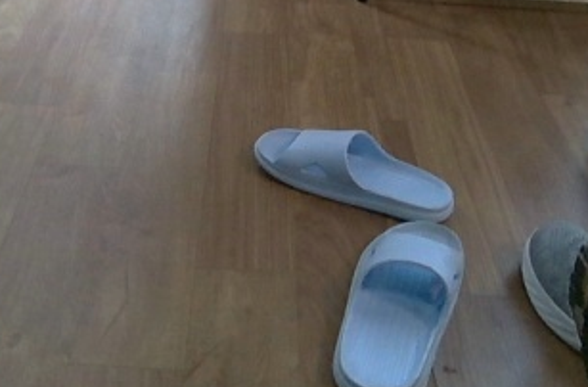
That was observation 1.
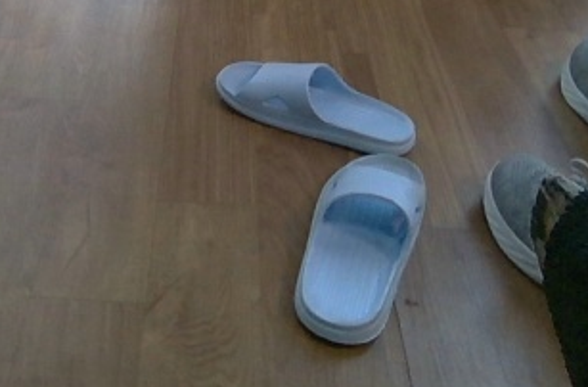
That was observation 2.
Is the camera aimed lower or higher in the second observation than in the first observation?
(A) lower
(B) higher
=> A
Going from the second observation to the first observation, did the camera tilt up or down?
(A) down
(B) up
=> B
